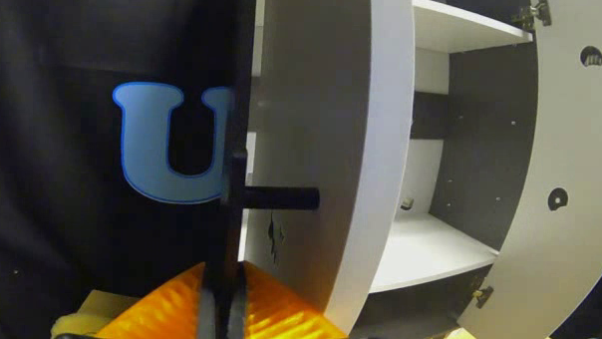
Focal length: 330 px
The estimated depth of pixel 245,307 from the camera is 10.0 cm.
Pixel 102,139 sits 19.6 cm from the camera.
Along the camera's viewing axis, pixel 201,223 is 24.3 cm out.
